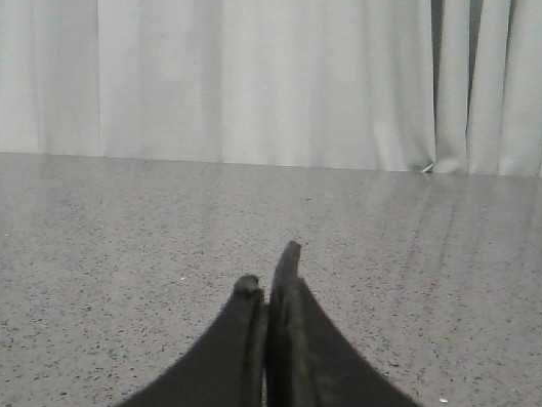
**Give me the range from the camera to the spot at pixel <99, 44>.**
728 mm

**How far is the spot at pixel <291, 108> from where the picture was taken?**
773 mm

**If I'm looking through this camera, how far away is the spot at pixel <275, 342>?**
105 mm

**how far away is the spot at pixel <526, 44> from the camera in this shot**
759 mm

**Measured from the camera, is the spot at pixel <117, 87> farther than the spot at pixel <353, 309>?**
yes

